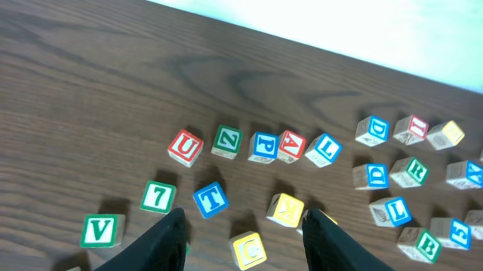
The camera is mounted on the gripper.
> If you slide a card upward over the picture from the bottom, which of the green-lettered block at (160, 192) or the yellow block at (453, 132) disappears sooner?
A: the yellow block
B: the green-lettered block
B: the green-lettered block
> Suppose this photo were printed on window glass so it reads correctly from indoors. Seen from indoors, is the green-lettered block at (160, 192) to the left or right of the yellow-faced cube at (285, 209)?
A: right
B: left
B: left
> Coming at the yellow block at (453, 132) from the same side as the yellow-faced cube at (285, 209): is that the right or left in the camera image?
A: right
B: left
B: left
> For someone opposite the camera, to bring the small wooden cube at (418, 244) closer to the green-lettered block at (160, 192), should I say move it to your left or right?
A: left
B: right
B: right
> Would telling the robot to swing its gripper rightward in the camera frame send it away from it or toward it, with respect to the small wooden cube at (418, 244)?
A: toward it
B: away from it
A: toward it
